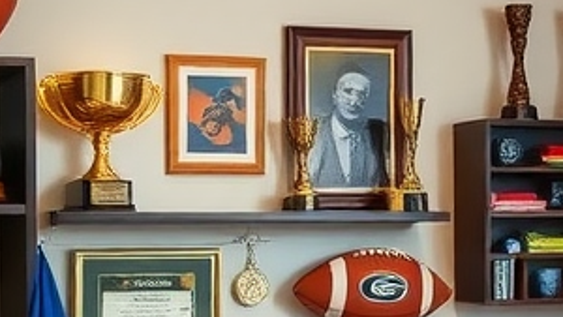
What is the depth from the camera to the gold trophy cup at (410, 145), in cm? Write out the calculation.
Edge pixels: (410, 99), (414, 211)
Actual size across the view ≈ 31.4 cm
Apparent size = √((414 − 410)² + (211 − 99)²) = 112 px
Focal length ≈ 1650 px
Distance from the camera = focal length × actual size / apparent size = 1650 × 31.4 / 112 = 462.6 cm
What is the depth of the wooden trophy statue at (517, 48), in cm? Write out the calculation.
Edge pixels: (519, 3), (519, 120)
Actual size across the view ≈ 33.4 cm
Apparent size = 120 − 3 = 117 px
Distance from the camera = focal length × actual size / apparent size = 1650 × 33.4 / 117 = 471.0 cm
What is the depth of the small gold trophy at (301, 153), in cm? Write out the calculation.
Edge pixels: (301, 116), (300, 211)
Actual size across the view ≈ 25.6 cm
Apparent size = √((301 − 300)² + (211 − 116)²) = 95 px
Distance from the camera = focal length × actual size / apparent size = 1650 × 25.6 / 95 = 444.6 cm
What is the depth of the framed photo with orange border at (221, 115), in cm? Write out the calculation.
Edge pixels: (215, 56), (215, 175)
Actual size across the view ≈ 32.2 cm
Apparent size = 175 − 56 = 119 px
Distance from the camera = focal length × actual size / apparent size = 1650 × 32.2 / 119 = 446.5 cm
